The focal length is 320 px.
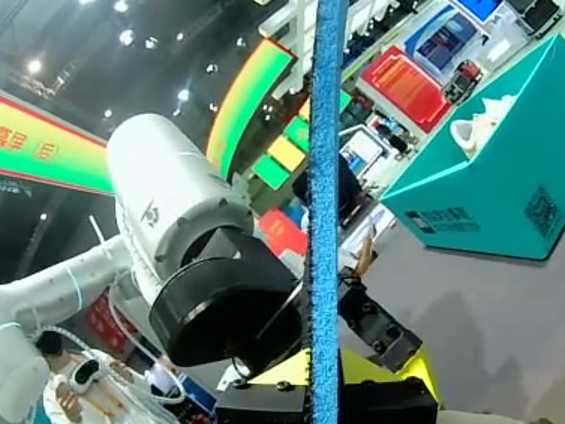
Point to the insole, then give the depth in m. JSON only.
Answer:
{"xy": [322, 189], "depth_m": 0.073}

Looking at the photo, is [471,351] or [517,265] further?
[517,265]

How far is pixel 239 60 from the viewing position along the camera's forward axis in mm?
7315

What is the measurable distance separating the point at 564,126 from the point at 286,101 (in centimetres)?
800.2

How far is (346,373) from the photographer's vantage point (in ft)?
0.287

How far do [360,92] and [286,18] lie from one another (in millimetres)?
2679

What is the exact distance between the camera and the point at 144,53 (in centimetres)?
543.0

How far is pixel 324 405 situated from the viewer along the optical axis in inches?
2.66

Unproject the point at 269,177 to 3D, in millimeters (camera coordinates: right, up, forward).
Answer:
(-351, 877, 8057)

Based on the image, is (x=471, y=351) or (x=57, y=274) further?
(x=57, y=274)

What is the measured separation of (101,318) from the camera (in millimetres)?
5630

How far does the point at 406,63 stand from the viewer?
21.491 ft

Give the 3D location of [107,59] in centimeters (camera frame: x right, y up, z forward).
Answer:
(-342.3, 292.6, 490.1)

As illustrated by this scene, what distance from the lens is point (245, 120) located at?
761.7 centimetres

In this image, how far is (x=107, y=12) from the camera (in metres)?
4.186

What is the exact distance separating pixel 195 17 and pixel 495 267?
23.037 feet

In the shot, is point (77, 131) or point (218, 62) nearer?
point (77, 131)

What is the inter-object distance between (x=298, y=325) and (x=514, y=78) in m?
0.521
